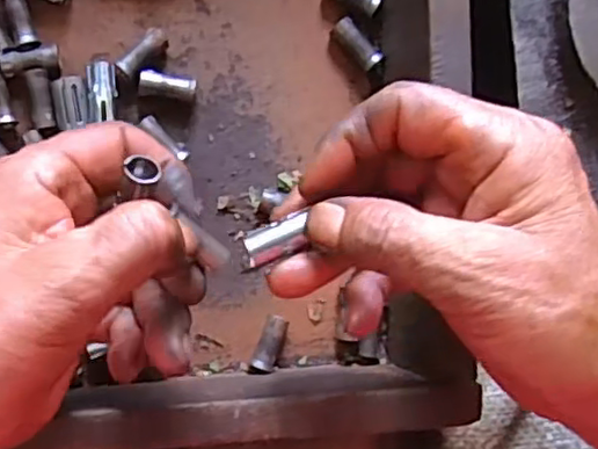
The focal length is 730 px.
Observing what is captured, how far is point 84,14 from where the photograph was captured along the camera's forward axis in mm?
314

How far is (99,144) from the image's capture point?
0.772 feet

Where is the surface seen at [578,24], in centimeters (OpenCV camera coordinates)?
(10.9, -7.9, 31.2)

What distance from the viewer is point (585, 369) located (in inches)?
8.26

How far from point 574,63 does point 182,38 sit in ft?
0.535

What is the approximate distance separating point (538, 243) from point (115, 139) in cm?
13.3

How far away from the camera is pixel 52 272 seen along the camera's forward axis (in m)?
0.195

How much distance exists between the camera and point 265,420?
0.899 ft

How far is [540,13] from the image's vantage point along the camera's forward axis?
0.319 metres

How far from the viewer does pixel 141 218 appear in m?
0.204

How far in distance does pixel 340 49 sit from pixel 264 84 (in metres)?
0.037

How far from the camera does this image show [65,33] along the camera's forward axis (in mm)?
312

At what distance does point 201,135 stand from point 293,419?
130mm

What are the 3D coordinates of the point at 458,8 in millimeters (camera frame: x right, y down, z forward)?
(59, -83, 295)

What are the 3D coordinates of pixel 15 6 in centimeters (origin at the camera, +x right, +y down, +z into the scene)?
(-11.9, -9.1, 29.8)

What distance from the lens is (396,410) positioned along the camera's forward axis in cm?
28.5
